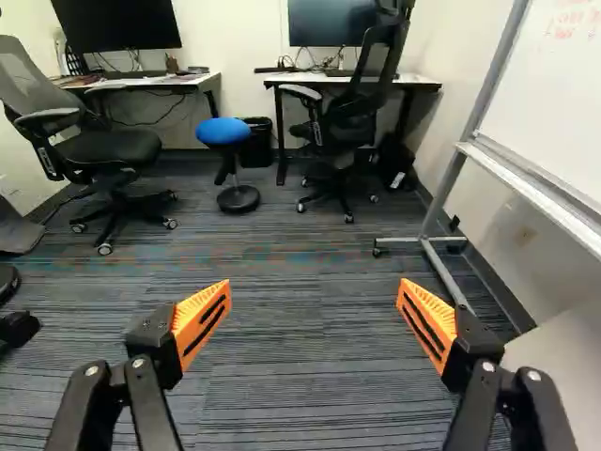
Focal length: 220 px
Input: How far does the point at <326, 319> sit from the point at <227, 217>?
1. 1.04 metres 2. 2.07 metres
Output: 1
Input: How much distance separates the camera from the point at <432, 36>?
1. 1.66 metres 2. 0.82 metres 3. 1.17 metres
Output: 1
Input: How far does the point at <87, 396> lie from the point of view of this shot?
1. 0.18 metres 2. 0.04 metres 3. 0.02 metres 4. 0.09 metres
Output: 4
